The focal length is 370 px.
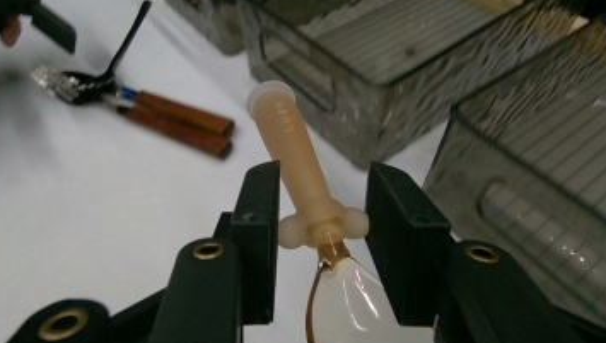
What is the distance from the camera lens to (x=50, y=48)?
0.37 m

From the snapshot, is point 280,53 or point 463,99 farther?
point 280,53

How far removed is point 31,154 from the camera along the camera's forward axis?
0.28 meters

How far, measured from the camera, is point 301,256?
221mm

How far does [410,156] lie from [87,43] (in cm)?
34.1

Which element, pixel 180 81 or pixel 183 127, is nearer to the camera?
pixel 183 127

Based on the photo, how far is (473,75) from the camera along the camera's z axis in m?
0.26

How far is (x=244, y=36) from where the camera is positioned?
0.956 feet

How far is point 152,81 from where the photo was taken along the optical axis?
12.94 inches

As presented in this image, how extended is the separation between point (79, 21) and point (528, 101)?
44.5 centimetres

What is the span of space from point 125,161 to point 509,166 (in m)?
0.25

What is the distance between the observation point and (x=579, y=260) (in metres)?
0.16

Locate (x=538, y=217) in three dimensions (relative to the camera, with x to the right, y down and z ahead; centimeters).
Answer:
(10.4, 2.0, 16.9)

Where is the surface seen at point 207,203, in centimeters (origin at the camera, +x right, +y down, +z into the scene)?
(-6.4, 2.2, 24.6)

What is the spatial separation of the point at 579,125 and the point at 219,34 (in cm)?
29.6

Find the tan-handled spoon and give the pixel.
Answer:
(301, 171)

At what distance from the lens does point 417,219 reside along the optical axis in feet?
0.24

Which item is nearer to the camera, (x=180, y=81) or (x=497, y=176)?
(x=497, y=176)
